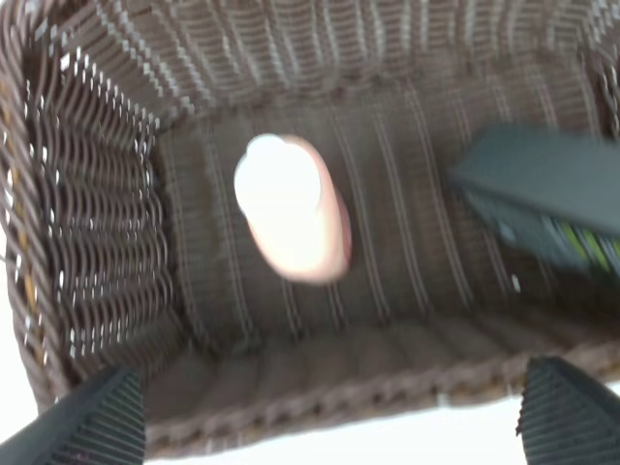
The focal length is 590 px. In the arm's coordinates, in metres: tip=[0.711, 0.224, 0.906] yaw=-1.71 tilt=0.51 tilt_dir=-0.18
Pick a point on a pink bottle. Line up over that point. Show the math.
Pink bottle: pixel (292, 205)
Where the gripper would land: (313, 332)
Error right in the image ≈ -0.009 m
Error up in the image ≈ 0.045 m
Image right, in the arm's axes = (cos(yaw), sin(yaw)) = (cos(-1.71), sin(-1.71)) = (-0.139, -0.990)
Image up, in the arm's axes = (-sin(yaw), cos(yaw)) = (0.990, -0.139)
Move = error right * image right + error up * image up = -0.009 * (-0.139, -0.990) + 0.045 * (0.990, -0.139) = (0.046, 0.003) m
Goal = tip + move = (0.711, 0.224) + (0.046, 0.003) = (0.757, 0.227) m
Length of the move = sqrt(0.046^2 + 0.003^2) = 0.046 m
Lined up before moving (within 0.02 m)? 0.046 >= 0.02, so no
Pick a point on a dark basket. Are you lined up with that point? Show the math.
Dark basket: pixel (134, 102)
Where the gripper would land: (313, 332)
Error right in the image ≈ -0.086 m
Error up in the image ≈ 0.111 m
Image right, in the arm's axes = (cos(yaw), sin(yaw)) = (cos(-1.71), sin(-1.71)) = (-0.139, -0.990)
Image up, in the arm's axes = (-sin(yaw), cos(yaw)) = (0.990, -0.139)
Move = error right * image right + error up * image up = -0.086 * (-0.139, -0.990) + 0.111 * (0.990, -0.139) = (0.122, 0.070) m
Goal = tip + move = (0.711, 0.224) + (0.122, 0.070) = (0.833, 0.294) m
Length of the move = sqrt(0.122^2 + 0.070^2) = 0.141 m
Lined up (within 0.02 m)? 0.141 >= 0.02, so no
